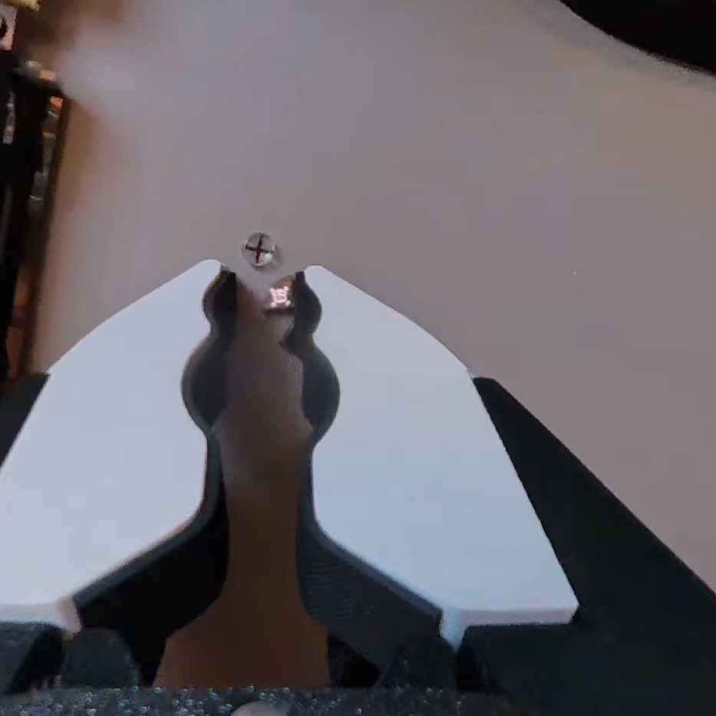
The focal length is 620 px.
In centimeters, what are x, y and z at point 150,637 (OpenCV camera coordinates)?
(-2.4, 3.2, 7.1)

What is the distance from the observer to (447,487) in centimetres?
8.0

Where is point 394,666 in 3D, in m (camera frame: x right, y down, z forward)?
(0.003, 0.029, 0.061)

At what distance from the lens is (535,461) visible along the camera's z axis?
8.6cm

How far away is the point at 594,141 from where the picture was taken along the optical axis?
6.55 inches

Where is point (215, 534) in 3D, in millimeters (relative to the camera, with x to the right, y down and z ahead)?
(-18, 21, 73)

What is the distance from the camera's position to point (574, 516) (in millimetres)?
79

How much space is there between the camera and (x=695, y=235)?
178 millimetres

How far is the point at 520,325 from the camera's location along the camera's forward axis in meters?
0.166

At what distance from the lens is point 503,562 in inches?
2.85

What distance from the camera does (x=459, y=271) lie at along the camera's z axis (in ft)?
0.523

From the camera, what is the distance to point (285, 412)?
150 millimetres
